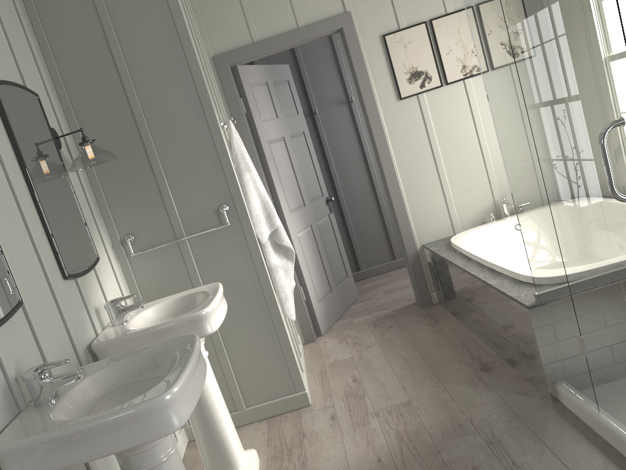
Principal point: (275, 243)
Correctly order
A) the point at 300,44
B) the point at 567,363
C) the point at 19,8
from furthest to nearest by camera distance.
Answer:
the point at 300,44
the point at 19,8
the point at 567,363

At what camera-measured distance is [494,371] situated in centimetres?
282

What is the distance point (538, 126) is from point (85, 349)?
76.1 inches

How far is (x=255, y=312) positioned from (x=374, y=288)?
218 centimetres

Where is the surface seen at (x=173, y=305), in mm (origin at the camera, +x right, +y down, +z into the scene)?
(-503, 308, 2682)

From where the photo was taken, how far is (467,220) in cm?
398

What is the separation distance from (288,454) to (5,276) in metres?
1.60

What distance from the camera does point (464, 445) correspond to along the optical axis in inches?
90.7

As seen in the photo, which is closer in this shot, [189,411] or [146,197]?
[189,411]

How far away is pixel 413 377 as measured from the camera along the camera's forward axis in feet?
9.96

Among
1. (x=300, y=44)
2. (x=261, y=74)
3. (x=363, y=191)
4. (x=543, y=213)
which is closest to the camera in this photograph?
(x=543, y=213)

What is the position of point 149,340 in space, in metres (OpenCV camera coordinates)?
(-0.52, 0.40, 2.22)

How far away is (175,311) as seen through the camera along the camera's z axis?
2.66 m

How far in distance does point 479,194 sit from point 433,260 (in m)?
0.62

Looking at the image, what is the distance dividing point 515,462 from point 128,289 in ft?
6.69

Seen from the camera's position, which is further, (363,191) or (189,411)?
(363,191)

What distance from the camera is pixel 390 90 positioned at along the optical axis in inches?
151

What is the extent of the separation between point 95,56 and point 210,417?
1909mm

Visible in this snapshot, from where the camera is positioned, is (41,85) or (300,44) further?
(300,44)

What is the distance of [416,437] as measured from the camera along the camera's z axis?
2.47 m

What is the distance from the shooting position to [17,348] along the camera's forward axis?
1.76 m

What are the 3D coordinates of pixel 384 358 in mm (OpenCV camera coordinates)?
(686, 726, 3403)

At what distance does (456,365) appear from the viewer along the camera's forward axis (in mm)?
3024
